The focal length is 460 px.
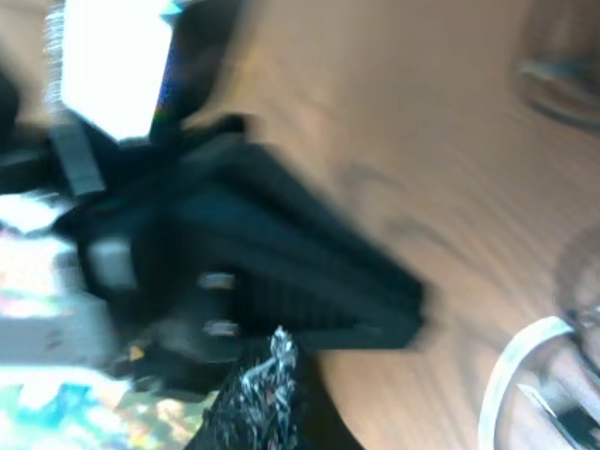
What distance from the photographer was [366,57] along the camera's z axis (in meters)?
0.483

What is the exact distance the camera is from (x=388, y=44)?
44.6 cm

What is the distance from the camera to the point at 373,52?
469mm

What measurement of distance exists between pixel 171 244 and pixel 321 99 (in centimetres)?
46.4

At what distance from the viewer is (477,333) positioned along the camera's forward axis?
11.37 inches

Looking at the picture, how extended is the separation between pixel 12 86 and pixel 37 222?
0.167 ft

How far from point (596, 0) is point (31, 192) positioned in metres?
0.298

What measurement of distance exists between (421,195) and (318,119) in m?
0.240

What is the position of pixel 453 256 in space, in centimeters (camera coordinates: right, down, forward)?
(10.3, 2.1, 31.8)

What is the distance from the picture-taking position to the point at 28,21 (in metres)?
0.742

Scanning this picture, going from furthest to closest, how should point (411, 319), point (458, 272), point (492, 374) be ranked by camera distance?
point (458, 272) → point (492, 374) → point (411, 319)

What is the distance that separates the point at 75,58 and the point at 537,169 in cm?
24.8

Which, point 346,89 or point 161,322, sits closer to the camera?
point 161,322

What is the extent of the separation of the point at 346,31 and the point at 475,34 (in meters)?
0.231

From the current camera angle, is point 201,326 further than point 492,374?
No

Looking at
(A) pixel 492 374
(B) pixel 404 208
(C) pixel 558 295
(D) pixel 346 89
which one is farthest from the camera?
(D) pixel 346 89

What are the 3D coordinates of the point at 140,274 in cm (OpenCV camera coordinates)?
(-4.6, 1.4, 12.9)

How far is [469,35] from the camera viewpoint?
34.4cm

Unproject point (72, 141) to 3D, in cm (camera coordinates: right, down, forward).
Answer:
(-7.8, -2.8, 14.9)

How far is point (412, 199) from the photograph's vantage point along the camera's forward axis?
0.369 metres

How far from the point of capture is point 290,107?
660 millimetres

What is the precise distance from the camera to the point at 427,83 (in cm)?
37.9

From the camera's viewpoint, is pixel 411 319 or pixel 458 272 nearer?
pixel 411 319
